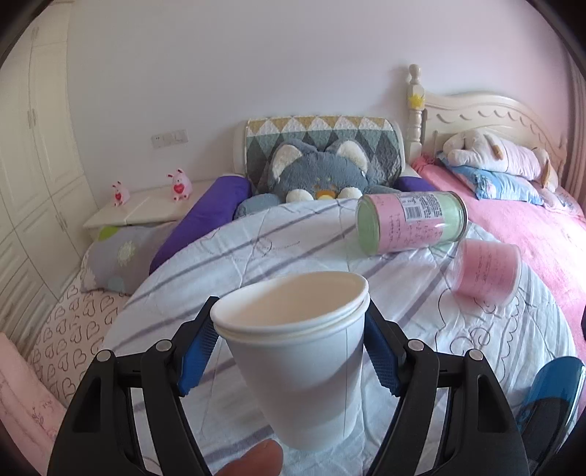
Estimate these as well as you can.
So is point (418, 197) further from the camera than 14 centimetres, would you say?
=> yes
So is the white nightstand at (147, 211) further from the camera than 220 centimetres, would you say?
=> no
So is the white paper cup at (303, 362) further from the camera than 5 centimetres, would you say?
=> yes
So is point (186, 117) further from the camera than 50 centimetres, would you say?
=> yes
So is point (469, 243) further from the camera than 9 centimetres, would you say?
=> yes
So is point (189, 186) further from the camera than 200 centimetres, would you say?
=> no
